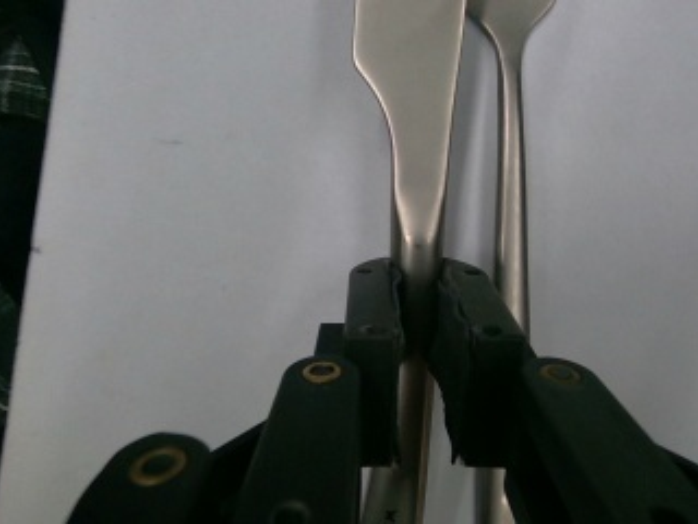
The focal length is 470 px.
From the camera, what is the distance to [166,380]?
0.399ft

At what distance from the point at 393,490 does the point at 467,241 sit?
2.12 inches

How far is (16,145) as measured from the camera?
0.19 m

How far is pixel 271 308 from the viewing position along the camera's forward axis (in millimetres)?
117

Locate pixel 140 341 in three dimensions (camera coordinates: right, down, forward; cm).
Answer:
(-5.2, 2.0, 12.1)

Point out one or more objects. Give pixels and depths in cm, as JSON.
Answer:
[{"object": "flat silver metal table knife", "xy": [408, 121], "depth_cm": 8.9}, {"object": "silver metal fork", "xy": [511, 164], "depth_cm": 10.6}]

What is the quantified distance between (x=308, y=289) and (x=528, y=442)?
0.06 meters

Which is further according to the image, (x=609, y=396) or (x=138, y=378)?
(x=138, y=378)

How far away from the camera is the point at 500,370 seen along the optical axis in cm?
7.1

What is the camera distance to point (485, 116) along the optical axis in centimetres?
9.5

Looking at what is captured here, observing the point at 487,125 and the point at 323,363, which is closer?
the point at 323,363

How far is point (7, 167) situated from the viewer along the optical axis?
7.57 inches

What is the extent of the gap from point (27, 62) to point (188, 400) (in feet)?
0.51

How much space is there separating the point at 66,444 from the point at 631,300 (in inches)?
5.81

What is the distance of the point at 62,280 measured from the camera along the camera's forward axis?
0.12m

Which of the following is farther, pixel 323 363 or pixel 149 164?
pixel 149 164

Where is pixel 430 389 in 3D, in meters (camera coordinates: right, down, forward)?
(0.017, 0.026, 0.096)

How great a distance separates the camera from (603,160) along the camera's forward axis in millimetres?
106
